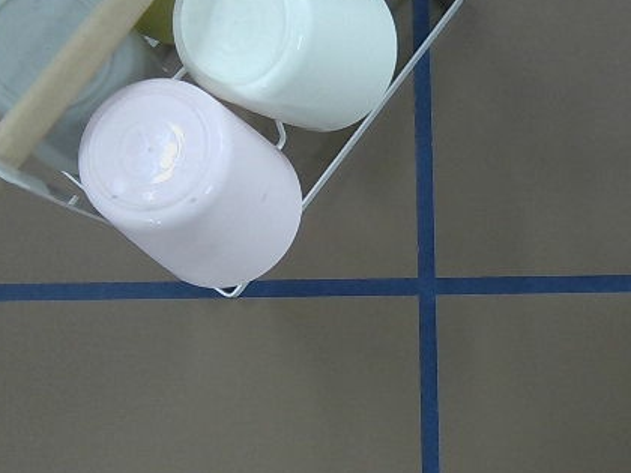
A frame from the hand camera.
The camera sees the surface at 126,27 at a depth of 24.9 cm.
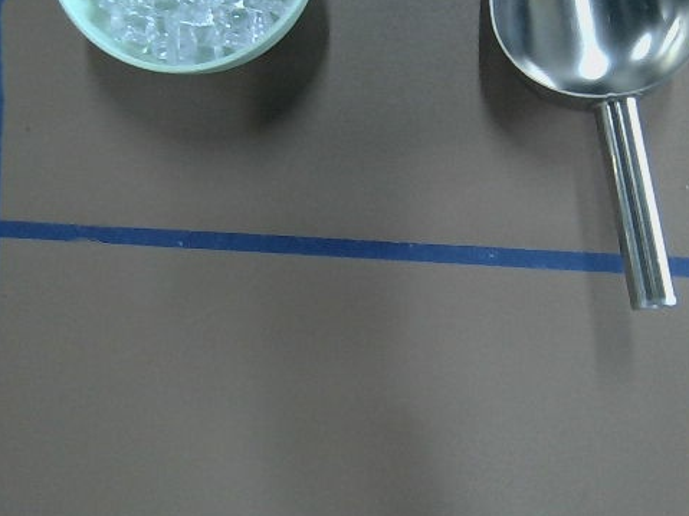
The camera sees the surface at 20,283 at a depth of 38.5 cm.
